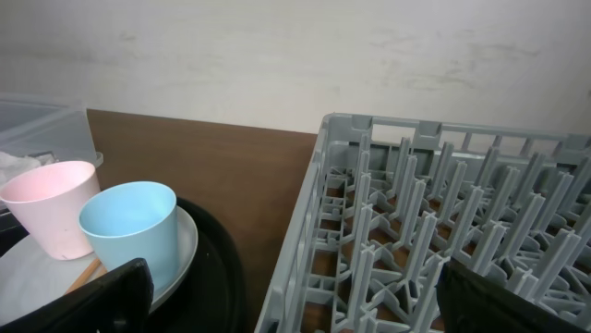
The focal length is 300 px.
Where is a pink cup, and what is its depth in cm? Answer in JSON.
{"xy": [51, 208], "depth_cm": 26.9}
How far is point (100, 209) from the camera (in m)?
0.265
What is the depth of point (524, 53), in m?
0.487
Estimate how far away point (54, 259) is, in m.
0.312
